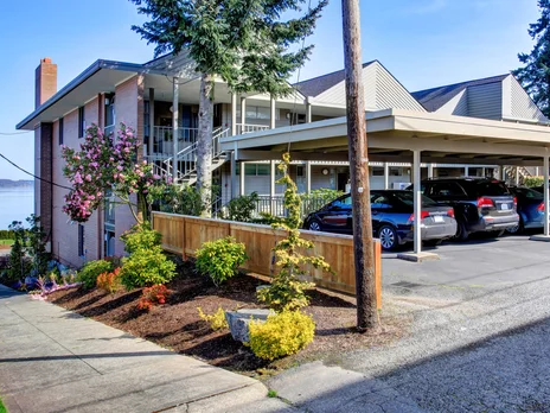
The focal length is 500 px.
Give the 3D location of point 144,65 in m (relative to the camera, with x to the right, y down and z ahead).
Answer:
(-4.07, -4.38, 15.95)

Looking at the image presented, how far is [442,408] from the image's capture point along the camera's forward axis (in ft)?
14.0

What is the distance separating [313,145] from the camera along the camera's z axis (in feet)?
44.7

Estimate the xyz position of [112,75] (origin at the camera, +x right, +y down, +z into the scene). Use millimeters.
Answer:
(-5182, -4177, 16384)

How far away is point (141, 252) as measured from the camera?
438 inches

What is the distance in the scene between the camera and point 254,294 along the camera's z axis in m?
9.00

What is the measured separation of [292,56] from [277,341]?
11433 mm

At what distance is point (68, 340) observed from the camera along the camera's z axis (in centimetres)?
863

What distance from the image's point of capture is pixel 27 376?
657 centimetres

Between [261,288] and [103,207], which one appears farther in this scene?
[103,207]

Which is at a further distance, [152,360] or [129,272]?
[129,272]

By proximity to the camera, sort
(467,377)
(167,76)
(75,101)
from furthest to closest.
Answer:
(75,101)
(167,76)
(467,377)

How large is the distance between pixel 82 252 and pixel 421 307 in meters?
18.2

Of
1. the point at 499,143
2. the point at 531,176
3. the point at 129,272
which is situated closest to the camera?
the point at 129,272

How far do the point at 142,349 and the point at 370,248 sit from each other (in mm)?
3615

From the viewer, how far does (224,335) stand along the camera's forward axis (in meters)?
7.12

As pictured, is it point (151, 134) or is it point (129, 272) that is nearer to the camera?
point (129, 272)

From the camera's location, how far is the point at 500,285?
28.7 ft

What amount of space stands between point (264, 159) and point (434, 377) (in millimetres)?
11619

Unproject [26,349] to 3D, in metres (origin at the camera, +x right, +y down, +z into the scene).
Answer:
(-3.95, 2.28, 8.28)

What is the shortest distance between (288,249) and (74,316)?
6.26 m

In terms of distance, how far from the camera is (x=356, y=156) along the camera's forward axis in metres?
6.55

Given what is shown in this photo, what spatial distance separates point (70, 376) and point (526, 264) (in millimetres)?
9084
